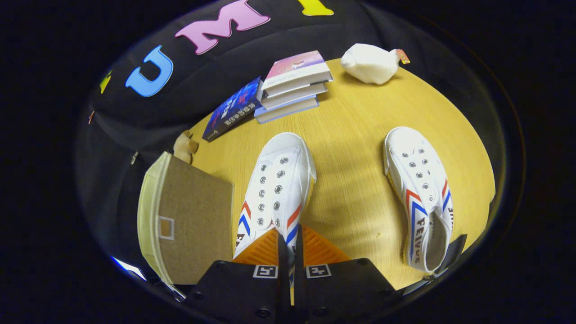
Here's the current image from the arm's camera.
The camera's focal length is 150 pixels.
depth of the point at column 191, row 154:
52 cm.
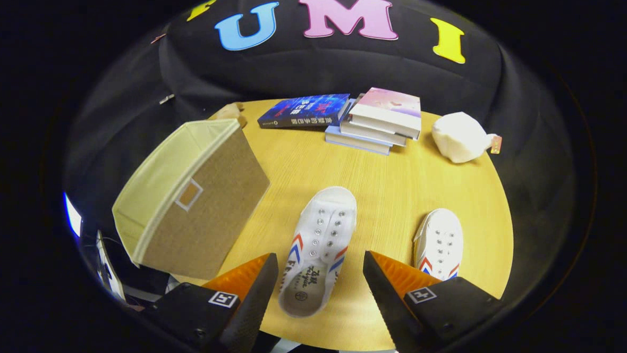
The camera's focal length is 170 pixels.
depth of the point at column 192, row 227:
19 cm.
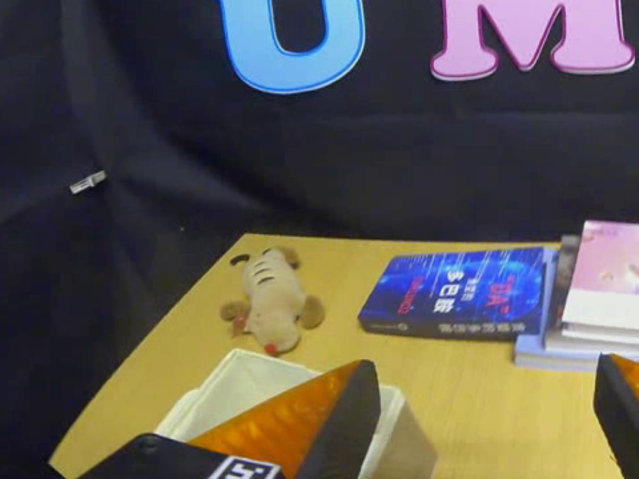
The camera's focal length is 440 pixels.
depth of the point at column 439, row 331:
58 cm.
